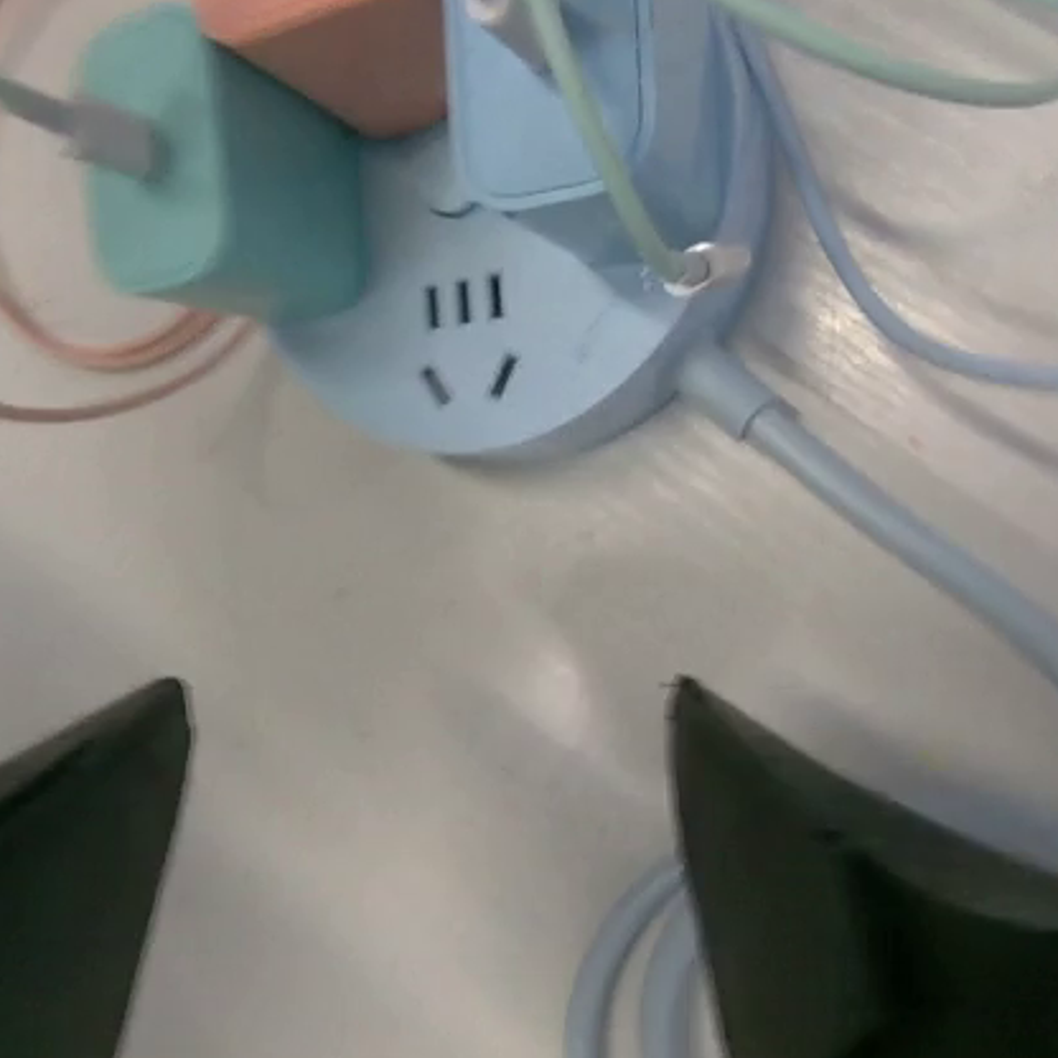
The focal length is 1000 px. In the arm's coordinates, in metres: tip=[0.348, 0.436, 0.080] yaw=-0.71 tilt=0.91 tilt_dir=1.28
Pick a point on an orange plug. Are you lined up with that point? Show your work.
Orange plug: pixel (357, 41)
Spot straight below the gripper: (587, 651)
Error right in the image ≈ -0.012 m
Error up in the image ≈ 0.100 m
Image right, in the arm's axes = (cos(yaw), sin(yaw)) = (cos(-0.71), sin(-0.71)) = (0.758, -0.652)
Image up, in the arm's axes = (-sin(yaw), cos(yaw)) = (0.652, 0.758)
Move = error right · image right + error up · image up = -0.012 · (0.758, -0.652) + 0.100 · (0.652, 0.758) = (0.056, 0.084) m
Goal = tip + move = (0.348, 0.436) + (0.056, 0.084) = (0.404, 0.520) m
Distance to move = √(0.056² + 0.084²) = 0.101 m
Lined up (within 0.02 m)? 0.101 ≥ 0.02, so no
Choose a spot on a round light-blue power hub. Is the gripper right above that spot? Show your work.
Round light-blue power hub: pixel (487, 347)
Spot straight below the gripper: (587, 651)
Error right in the image ≈ -0.008 m
Error up in the image ≈ 0.058 m
Image right, in the arm's axes = (cos(yaw), sin(yaw)) = (cos(-0.71), sin(-0.71)) = (0.758, -0.652)
Image up, in the arm's axes = (-sin(yaw), cos(yaw)) = (0.652, 0.758)
Move = error right · image right + error up · image up = -0.008 · (0.758, -0.652) + 0.058 · (0.652, 0.758) = (0.032, 0.049) m
Goal = tip + move = (0.348, 0.436) + (0.032, 0.049) = (0.380, 0.485) m
Distance to move = √(0.032² + 0.049²) = 0.059 m
Lined up (within 0.02 m)? 0.059 ≥ 0.02, so no
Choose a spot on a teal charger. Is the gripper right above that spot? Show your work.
Teal charger: pixel (245, 219)
Spot straight below the gripper: (587, 651)
Error right in the image ≈ -0.032 m
Error up in the image ≈ 0.075 m
Image right, in the arm's axes = (cos(yaw), sin(yaw)) = (cos(-0.71), sin(-0.71)) = (0.758, -0.652)
Image up, in the arm's axes = (-sin(yaw), cos(yaw)) = (0.652, 0.758)
Move = error right · image right + error up · image up = -0.032 · (0.758, -0.652) + 0.075 · (0.652, 0.758) = (0.025, 0.078) m
Goal = tip + move = (0.348, 0.436) + (0.025, 0.078) = (0.373, 0.514) m
Distance to move = √(0.025² + 0.078²) = 0.082 m
Lined up (within 0.02 m)? 0.082 ≥ 0.02, so no
